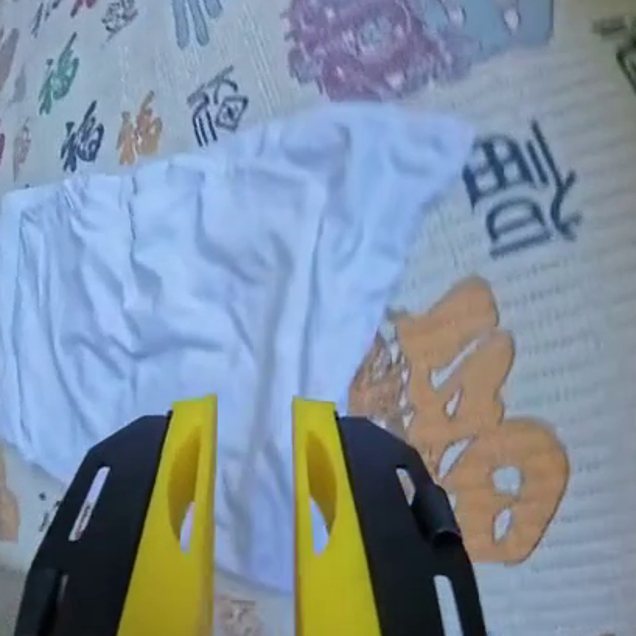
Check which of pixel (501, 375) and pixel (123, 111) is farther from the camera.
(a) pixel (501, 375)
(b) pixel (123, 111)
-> b
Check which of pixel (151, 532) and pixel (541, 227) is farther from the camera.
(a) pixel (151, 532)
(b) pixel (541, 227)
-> b
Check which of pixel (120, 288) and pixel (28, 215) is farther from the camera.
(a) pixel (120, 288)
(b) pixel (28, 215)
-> b
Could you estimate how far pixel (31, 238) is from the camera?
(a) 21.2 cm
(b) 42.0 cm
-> b
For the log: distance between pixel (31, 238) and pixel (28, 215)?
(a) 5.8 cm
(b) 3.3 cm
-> b
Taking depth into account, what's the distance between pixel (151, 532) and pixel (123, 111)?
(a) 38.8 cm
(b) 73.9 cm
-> a
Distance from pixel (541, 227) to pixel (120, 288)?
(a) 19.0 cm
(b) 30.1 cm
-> b
